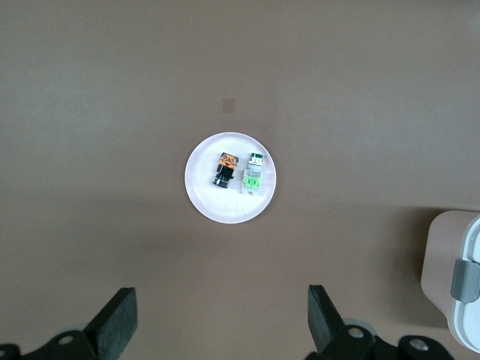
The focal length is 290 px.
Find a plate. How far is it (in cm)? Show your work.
Pixel: (217, 206)
Endpoints: (198, 145), (263, 210)
Size in the image = sqrt((263 - 198)**2 + (210 - 145)**2) = 92 px
Physical size ~ 18.8 cm
Depth = focal length * physical size / size in the image = 290 * 18.8 / 92 = 59.3 cm
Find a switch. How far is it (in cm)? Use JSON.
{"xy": [225, 169], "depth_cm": 57.3}
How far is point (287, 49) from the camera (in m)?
0.57
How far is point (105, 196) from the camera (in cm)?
61.6
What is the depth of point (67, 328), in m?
0.65
